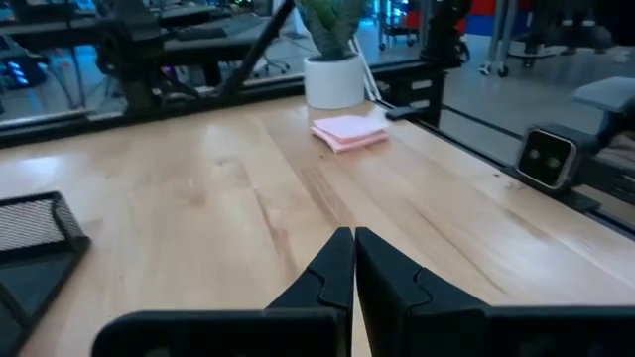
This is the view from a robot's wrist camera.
Query: Where along the depth axis is the white plant pot located at (333, 80), counting from the camera in inches? Answer in a sentence.
Result: The depth of the white plant pot located at (333, 80) is 19.1 in.
Query: Distance of pixel (226, 185) from the lens in inches? Answer in a sentence.
Result: The distance between the lens and pixel (226, 185) is 13.0 in.
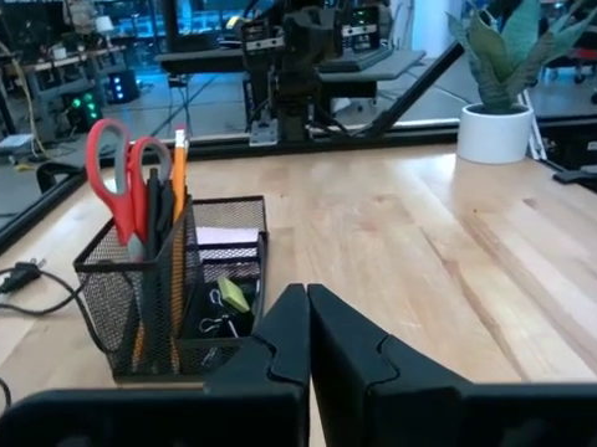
Query: Where along the depth axis is pixel (25, 262), counting from the camera in inches? Answer in a sentence.
Result: The depth of pixel (25, 262) is 15.5 in.
Query: Distance of the yellow-green block located at (231, 296) from the lens in inches? Answer in a sentence.
Result: The distance between the lens and the yellow-green block located at (231, 296) is 12.3 in.
